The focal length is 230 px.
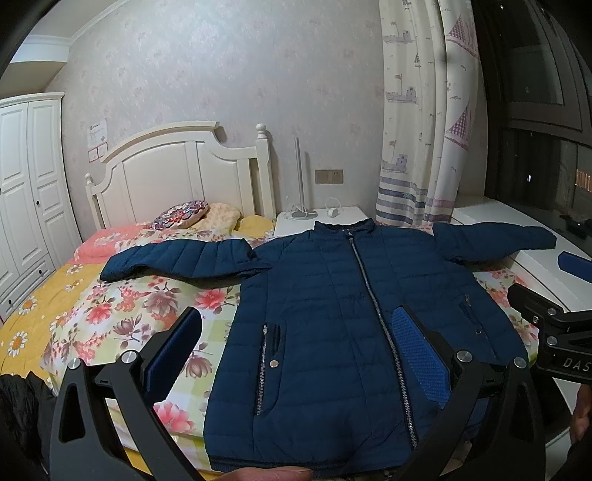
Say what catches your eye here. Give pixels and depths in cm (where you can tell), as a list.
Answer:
- white nightstand (318, 218)
- dark blue quilted jacket (333, 315): 37.6 cm
- flowered bed cover (122, 307): 36.9 cm
- white headboard (177, 173): 129.1 cm
- wardrobe (26, 184)

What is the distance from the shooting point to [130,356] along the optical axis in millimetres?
61

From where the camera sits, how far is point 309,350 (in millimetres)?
303

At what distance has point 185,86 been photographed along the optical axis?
1087mm

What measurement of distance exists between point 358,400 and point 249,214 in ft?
4.301

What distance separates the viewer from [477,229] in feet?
1.717

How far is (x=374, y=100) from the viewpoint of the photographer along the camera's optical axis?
1.152 meters

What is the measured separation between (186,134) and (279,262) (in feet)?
3.919

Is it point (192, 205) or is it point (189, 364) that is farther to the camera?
point (192, 205)

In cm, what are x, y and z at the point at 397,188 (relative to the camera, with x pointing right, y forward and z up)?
(51.2, 106.5, 28.6)

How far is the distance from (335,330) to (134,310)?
0.396 metres

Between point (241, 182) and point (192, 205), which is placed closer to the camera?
point (192, 205)

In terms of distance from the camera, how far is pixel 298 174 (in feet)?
4.463

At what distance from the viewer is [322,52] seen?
1.021 metres

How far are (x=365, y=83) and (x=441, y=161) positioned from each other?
0.849m

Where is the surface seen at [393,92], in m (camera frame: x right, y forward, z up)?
(0.496, 0.909, 0.785)

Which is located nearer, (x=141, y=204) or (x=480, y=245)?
(x=480, y=245)

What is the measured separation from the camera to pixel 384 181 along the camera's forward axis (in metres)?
1.112
